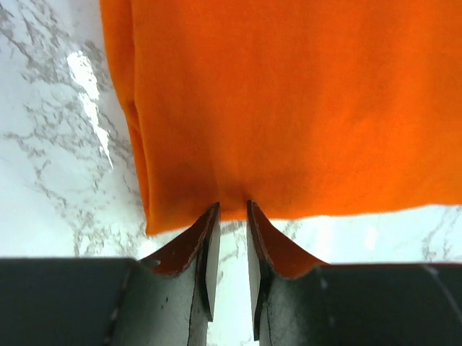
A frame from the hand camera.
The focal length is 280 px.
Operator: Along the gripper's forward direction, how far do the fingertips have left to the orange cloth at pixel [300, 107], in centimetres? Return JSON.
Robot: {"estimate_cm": 3.1}
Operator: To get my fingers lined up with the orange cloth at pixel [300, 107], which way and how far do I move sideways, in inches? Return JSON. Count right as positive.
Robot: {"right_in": 1.3}
